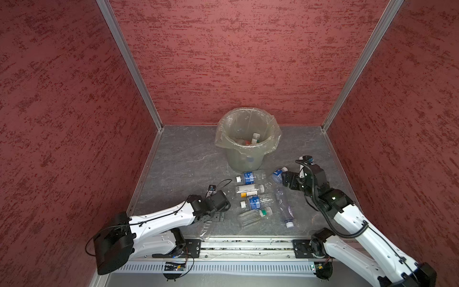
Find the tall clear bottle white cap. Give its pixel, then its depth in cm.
(286, 205), 88.5 cm
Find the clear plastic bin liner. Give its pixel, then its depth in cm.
(250, 132), 101.0 cm
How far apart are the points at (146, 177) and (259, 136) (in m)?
0.691
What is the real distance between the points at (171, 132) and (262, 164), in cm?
66.4
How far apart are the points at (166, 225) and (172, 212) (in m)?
0.036
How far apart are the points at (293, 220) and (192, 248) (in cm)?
48.0
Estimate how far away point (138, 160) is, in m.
1.030
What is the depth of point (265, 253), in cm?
75.3
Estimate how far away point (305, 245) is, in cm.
76.4
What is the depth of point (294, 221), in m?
0.835
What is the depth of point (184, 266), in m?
0.731
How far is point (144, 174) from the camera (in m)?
1.050
